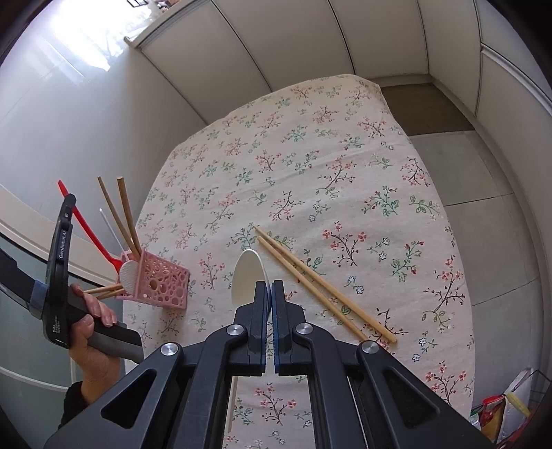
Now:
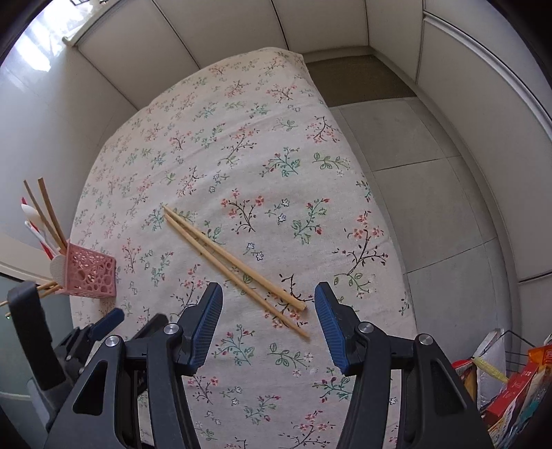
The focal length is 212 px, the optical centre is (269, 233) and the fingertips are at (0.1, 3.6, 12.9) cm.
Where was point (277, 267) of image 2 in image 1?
[375, 301]
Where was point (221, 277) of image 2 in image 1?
[319, 306]
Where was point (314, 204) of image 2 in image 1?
[411, 245]
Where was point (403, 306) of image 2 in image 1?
[470, 341]
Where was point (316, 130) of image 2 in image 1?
[410, 172]
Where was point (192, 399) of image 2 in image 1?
[260, 419]
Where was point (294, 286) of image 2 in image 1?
[388, 319]
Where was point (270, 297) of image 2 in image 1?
[366, 328]
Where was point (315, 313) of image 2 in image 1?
[404, 345]
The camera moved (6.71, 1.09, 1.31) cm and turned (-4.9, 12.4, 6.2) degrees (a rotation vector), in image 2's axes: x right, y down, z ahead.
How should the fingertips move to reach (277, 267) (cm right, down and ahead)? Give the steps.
Match in image 1: (375, 301)
Lens distortion: too large to triangulate
Depth ≈ 21.4 cm
Right of the camera = (x − centre x) × depth / focal length = (277 − 269) × 21.4 / 212 = 0.8 cm
Down from the camera = (y − centre y) × depth / focal length = (267 − 233) × 21.4 / 212 = 3.4 cm
From the fingertips = (right, down, depth) − fingertips = (0.8, 3.4, 21.4) − (0.1, 3.6, 12.9) = (0.7, -0.2, 8.5) cm
Would the fingertips close on that exact spot? no
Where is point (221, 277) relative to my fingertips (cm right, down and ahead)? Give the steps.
Match in image 1: (319, 306)
Lens distortion: too large to triangulate
Depth ≈ 22.7 cm
Right of the camera ≈ -5.4 cm
Down from the camera ≈ 4.8 cm
From the fingertips = (right, down, depth) − fingertips = (-5.4, 4.8, 22.7) − (0.1, 3.6, 12.9) = (-5.5, 1.2, 9.8) cm
Would the fingertips close on that exact spot? no
